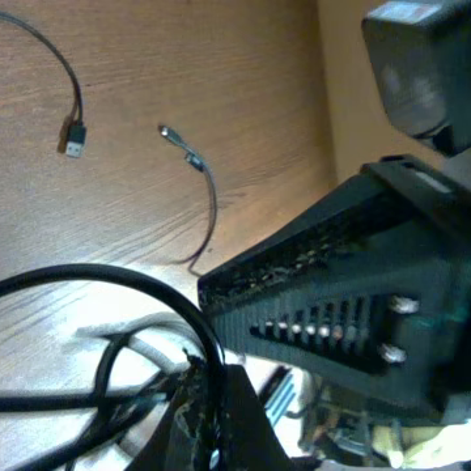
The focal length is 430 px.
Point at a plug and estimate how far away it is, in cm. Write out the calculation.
Position in the image: (76, 131)
Opposite edges: (74, 157), (77, 122)
Size in the image = sqrt((77 - 74)^2 + (157 - 122)^2) = 35 px
Real size ≈ 3.2 cm
Depth = focal length * real size / size in the image = 430 * 3.2 / 35 = 39.3 cm
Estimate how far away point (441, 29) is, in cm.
10.5
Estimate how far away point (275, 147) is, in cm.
69.8
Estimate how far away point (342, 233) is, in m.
0.15
